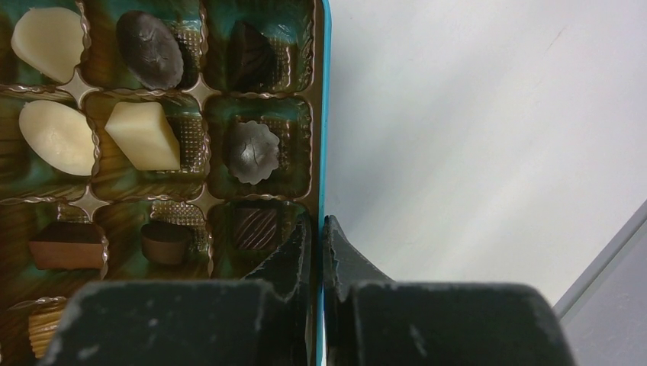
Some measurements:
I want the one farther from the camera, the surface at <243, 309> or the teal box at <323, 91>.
teal box at <323, 91>
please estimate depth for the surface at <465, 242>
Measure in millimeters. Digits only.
236
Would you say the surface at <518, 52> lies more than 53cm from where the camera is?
no
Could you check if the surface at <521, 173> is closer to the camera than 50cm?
yes
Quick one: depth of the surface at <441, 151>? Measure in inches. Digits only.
8.6
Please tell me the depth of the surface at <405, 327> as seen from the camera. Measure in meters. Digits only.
0.032
